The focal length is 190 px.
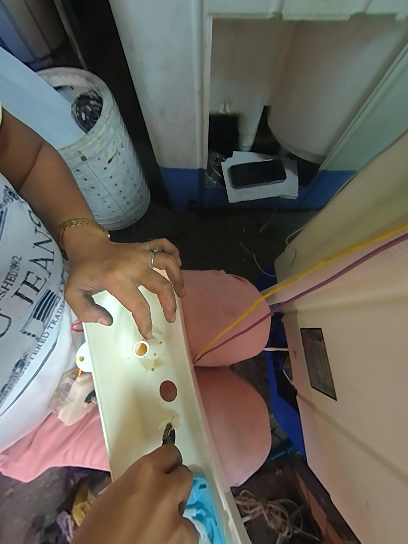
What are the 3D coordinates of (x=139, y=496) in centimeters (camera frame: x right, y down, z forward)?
(-4.9, 16.9, 14.6)

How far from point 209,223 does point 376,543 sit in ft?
2.57

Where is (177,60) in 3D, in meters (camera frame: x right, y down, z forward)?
(-0.045, -0.350, 0.321)

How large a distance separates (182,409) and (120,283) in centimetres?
18.6

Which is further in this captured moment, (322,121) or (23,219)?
(322,121)

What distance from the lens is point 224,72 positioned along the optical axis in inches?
16.97

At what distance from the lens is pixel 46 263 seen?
0.644 ft

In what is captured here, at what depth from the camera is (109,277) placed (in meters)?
0.20

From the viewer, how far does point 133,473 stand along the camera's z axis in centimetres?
15.9

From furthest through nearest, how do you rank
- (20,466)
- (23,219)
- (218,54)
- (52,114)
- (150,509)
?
(52,114)
(218,54)
(20,466)
(23,219)
(150,509)

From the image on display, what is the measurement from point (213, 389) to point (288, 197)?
0.56 meters

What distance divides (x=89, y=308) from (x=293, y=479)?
0.67 metres

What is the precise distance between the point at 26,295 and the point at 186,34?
416 millimetres

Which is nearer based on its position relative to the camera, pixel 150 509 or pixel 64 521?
pixel 150 509

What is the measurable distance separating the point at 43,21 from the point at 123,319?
1.43 meters

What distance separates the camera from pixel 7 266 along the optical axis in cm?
17.2

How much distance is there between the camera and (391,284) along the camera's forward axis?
0.18 metres

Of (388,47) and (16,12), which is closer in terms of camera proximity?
(388,47)

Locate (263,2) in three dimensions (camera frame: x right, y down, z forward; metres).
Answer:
(0.083, -0.375, 0.270)

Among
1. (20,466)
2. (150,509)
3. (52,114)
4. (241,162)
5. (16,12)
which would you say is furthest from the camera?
(16,12)

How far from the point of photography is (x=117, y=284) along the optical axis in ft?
0.64

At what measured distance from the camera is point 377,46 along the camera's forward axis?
31.0 cm

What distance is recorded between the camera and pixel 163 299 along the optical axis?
204mm
